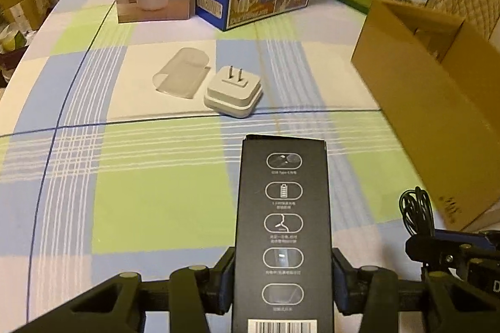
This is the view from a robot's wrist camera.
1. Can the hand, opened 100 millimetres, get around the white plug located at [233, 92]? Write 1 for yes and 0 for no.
1
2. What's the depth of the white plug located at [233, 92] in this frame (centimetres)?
37.1 centimetres
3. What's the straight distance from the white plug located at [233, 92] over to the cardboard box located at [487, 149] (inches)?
11.6 inches
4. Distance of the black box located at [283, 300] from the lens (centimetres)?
12.0 centimetres
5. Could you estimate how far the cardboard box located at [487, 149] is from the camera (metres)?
0.270 metres
